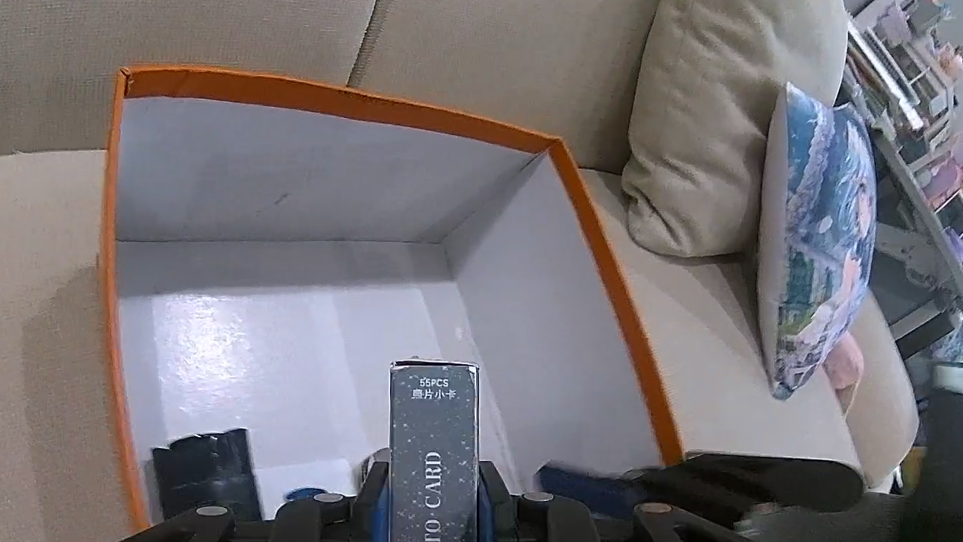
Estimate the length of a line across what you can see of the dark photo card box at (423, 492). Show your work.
Real size ≈ 2.0 cm
Edge pixels: (390, 492), (476, 492)
Size in the image = 476 - 390 = 86 px
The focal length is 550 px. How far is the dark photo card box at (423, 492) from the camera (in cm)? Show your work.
Distance = focal length × real size / size in the image = 550 × 2.0 / 86 = 12.8 cm
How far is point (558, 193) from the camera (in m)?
0.27
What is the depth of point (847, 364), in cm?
64.6
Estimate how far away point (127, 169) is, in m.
0.19
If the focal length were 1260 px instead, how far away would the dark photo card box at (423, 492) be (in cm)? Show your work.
Distance = focal length × real size / size in the image = 1260 × 2.0 / 86 = 29.3 cm
